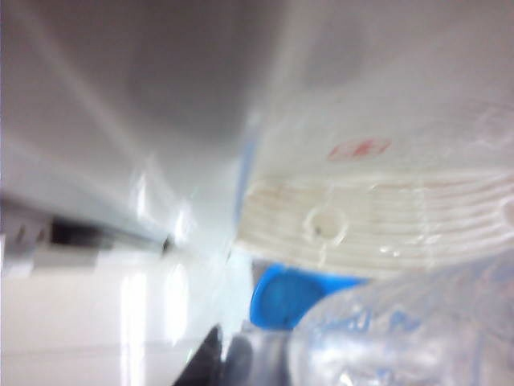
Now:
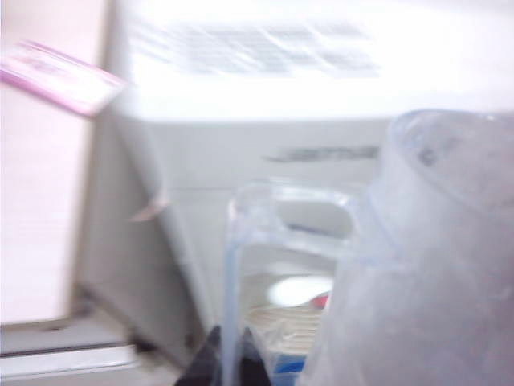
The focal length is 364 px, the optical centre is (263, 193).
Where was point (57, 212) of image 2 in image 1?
out of view
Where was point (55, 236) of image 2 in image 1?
out of view
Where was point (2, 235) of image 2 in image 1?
out of view
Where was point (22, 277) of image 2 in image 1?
out of view
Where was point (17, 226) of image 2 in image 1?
out of view
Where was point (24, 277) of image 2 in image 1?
out of view
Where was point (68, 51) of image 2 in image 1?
out of view
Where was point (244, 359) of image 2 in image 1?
on the gripper
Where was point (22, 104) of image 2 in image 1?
out of view
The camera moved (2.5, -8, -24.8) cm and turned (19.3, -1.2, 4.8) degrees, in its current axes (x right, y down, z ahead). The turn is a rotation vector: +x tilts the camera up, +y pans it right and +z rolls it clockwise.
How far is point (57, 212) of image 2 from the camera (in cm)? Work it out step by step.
In image 1: out of view, so can't triangulate
Depth ≈ 33.3 cm
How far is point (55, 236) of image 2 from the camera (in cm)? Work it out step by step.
In image 1: out of view, so can't triangulate
Depth ≈ 32.1 cm
